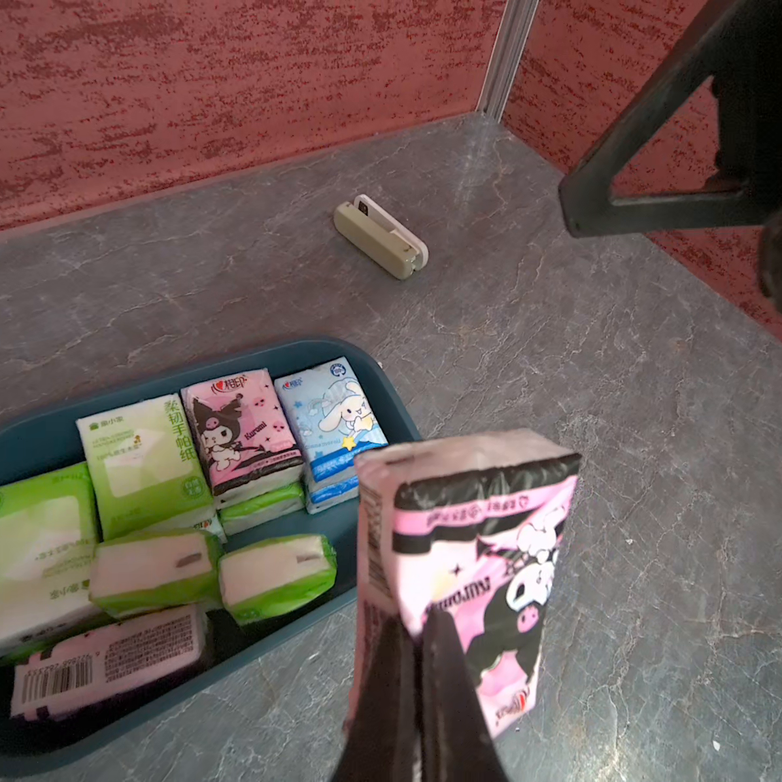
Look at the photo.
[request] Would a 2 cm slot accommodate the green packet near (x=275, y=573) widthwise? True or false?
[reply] False
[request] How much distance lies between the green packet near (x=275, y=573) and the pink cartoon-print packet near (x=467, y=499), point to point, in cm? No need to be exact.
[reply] 16 cm
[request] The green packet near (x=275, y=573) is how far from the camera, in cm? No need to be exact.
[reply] 22 cm
